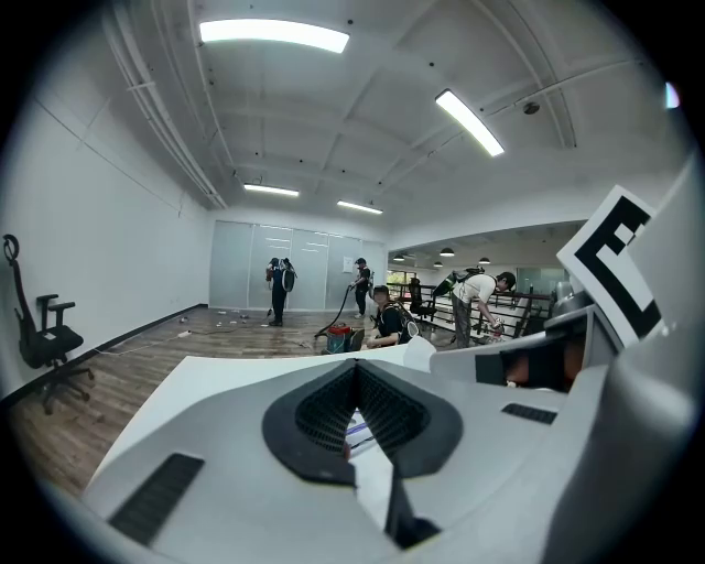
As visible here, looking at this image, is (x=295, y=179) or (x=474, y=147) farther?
(x=295, y=179)

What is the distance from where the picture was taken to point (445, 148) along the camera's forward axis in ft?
8.09

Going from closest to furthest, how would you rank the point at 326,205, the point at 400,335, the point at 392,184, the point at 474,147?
1. the point at 400,335
2. the point at 474,147
3. the point at 392,184
4. the point at 326,205

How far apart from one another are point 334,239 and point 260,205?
91.65 inches

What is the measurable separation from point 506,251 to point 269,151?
7640 mm

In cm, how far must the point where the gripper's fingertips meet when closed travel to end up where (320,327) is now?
327.7

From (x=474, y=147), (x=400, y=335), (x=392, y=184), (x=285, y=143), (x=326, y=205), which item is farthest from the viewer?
(x=326, y=205)

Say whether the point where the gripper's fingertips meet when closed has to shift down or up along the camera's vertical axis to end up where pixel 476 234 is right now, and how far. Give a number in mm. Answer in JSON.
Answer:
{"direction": "up", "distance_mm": 985}

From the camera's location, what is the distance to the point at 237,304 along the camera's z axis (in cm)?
387.0

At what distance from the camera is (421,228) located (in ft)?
13.89

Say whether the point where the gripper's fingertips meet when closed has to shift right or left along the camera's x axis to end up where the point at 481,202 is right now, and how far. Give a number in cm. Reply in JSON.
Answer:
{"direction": "right", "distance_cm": 253.4}

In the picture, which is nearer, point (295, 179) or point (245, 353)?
point (245, 353)

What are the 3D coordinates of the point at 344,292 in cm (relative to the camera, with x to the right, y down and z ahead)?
(-26.9, 35.2, 500.9)

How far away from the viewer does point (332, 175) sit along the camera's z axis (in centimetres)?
367.7

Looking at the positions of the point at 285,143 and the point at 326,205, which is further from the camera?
the point at 326,205

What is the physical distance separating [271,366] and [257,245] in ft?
14.61

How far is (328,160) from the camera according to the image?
3.31 meters

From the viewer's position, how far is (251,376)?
1.253 feet

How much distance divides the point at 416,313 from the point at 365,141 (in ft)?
12.49

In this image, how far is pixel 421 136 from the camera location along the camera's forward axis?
7.675ft

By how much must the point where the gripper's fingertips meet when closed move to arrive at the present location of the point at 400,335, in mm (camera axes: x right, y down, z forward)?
(461, 489, 1463)

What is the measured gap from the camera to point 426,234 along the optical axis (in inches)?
159.07

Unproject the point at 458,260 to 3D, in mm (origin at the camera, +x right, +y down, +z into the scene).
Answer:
(4283, -827, 6070)

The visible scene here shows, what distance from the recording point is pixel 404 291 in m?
5.61

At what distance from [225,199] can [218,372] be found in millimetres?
5165

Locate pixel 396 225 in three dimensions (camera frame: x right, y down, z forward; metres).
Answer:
(1.421, -1.848, 5.273)

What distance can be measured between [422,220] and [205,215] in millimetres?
5683
